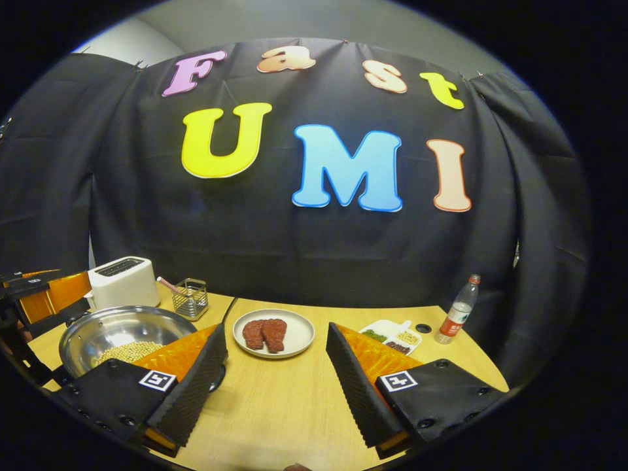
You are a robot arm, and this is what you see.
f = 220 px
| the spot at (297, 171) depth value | 0.64 meters |
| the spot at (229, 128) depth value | 0.60 meters |
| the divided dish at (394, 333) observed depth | 0.48 meters |
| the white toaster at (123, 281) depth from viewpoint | 0.32 meters |
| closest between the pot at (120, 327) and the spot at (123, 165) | The pot at (120, 327) |
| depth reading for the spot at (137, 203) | 0.58 meters |
